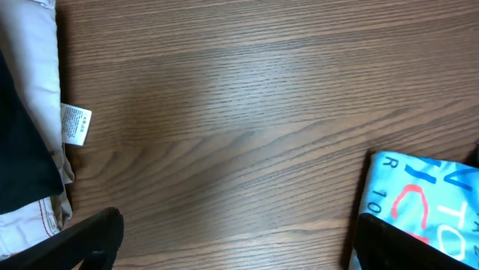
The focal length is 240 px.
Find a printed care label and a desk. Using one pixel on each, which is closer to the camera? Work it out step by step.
Printed care label: pixel (75, 124), depth: about 24.1 cm
Desk: pixel (247, 112), depth: about 26.6 cm
Compare the depths: 24.1 < 26.6
Closer to the camera: printed care label
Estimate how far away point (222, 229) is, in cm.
28.0
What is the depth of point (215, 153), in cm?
26.8
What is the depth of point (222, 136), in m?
0.266
